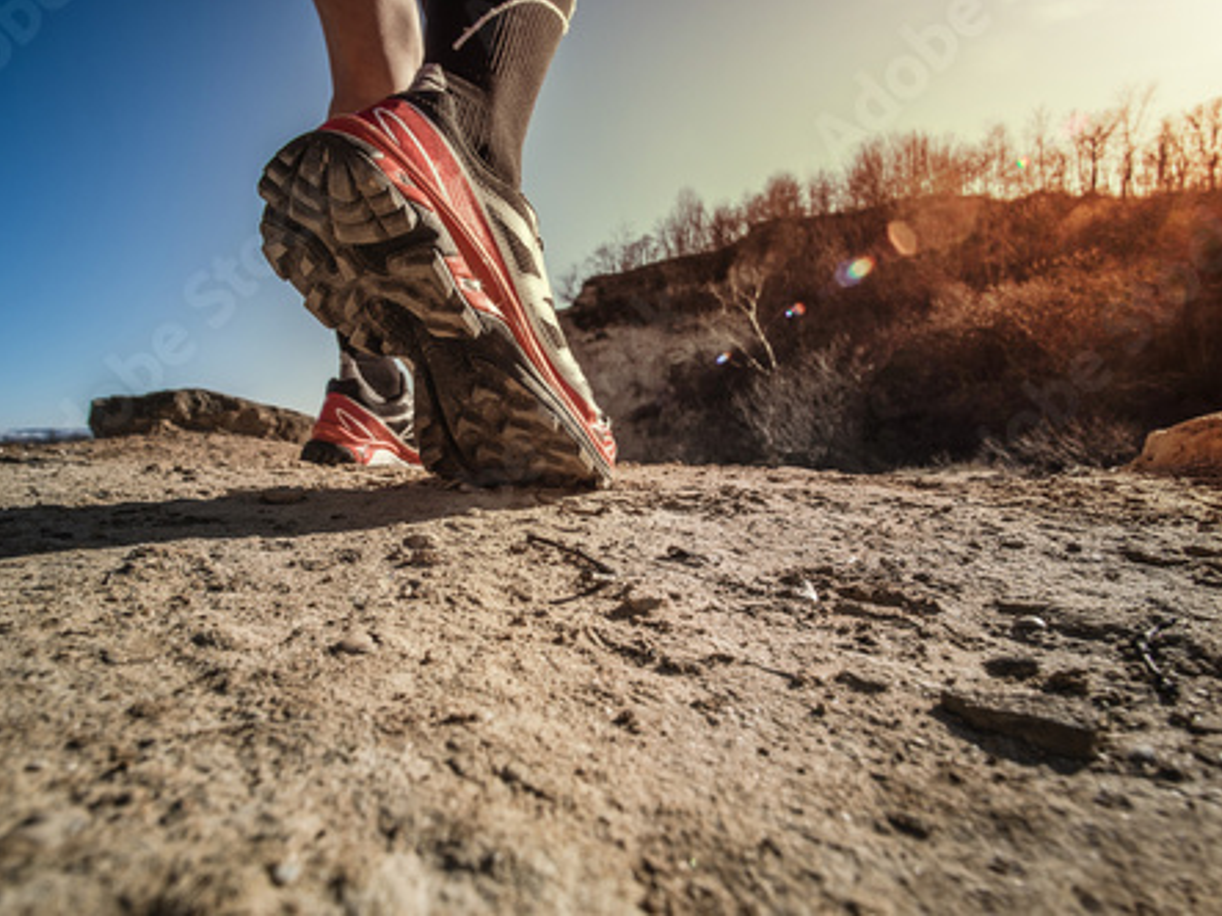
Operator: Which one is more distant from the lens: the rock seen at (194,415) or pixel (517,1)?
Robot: the rock seen at (194,415)
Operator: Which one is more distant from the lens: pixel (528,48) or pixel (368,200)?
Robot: pixel (528,48)
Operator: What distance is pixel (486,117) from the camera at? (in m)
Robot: 0.876 m
